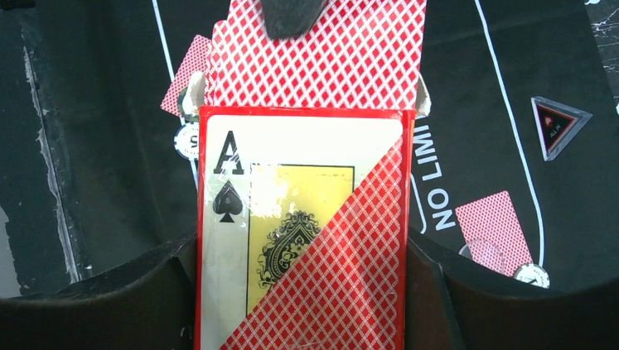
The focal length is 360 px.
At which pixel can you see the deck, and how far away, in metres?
(311, 188), 0.108 metres

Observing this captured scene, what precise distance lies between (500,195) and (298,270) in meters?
0.348

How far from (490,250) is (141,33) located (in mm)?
434

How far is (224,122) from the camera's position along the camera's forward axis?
0.359 ft

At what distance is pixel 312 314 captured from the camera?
0.350 feet

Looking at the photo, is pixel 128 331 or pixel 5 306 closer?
pixel 5 306

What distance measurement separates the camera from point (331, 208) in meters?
0.107

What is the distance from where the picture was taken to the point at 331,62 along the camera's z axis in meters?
0.110

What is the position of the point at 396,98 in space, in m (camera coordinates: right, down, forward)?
(0.026, -0.023, 0.108)

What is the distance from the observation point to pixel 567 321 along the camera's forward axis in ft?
0.154

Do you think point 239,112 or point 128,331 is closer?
point 128,331

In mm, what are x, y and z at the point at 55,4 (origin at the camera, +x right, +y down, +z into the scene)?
(-265, -178, 368)

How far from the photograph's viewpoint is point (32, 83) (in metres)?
0.360

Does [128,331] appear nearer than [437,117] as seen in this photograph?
Yes

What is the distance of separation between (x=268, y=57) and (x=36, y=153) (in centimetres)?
35.9

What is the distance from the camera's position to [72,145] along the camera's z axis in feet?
1.179

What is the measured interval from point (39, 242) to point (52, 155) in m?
0.086

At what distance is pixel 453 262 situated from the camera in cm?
9.1
